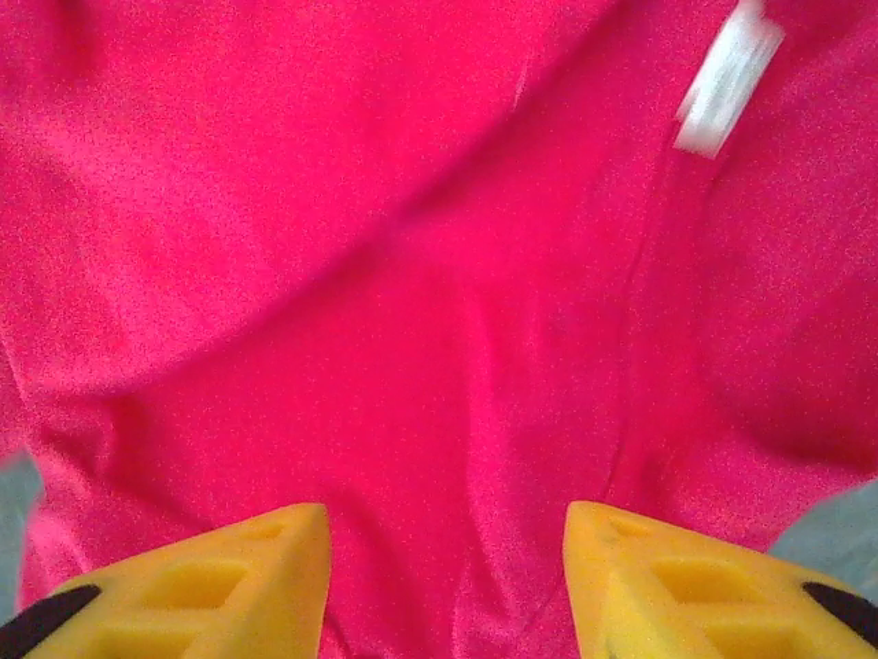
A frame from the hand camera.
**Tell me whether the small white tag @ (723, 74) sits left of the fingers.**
No.

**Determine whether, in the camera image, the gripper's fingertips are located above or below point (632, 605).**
Above.

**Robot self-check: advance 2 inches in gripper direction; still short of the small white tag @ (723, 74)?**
Yes.

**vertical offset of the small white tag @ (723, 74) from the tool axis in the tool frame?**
Up 2.8 inches.

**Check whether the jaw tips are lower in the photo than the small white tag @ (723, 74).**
Yes.

